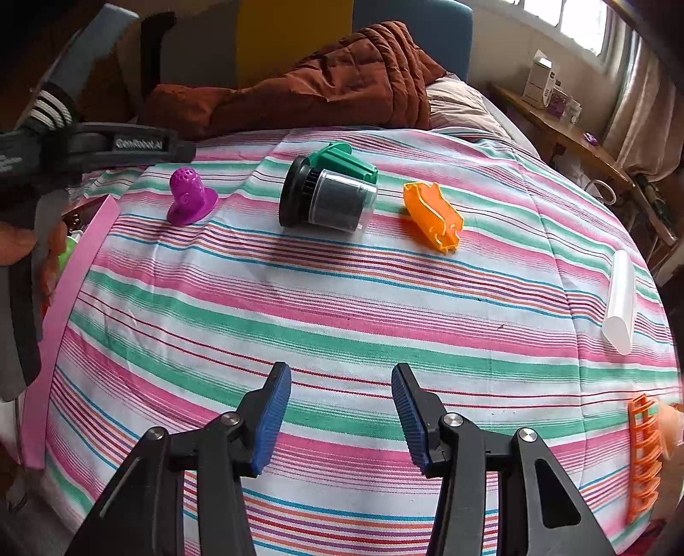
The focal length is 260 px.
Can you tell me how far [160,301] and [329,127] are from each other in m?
0.30

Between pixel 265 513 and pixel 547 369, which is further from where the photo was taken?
pixel 547 369

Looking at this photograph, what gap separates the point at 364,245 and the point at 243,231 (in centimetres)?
10.0

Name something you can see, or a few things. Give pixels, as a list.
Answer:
- black-and-clear cylinder (329, 201)
- orange rack (641, 453)
- white tube (620, 300)

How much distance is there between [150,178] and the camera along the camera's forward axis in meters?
0.25

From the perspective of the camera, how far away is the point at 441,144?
285mm

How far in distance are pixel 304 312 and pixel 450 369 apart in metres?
0.10

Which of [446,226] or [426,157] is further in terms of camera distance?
[426,157]

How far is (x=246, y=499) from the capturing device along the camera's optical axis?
0.342ft

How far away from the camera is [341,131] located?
285 mm

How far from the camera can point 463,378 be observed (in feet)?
0.48

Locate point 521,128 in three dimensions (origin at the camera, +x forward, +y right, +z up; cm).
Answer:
(54.1, 56.4, 53.3)

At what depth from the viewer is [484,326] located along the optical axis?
16.4cm

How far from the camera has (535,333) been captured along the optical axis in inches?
6.31

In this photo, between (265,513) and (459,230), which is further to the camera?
(459,230)

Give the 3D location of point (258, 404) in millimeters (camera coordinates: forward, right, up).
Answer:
(86, -29, -38)

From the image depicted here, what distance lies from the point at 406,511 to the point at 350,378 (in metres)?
0.09

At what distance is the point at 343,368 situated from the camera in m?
0.15
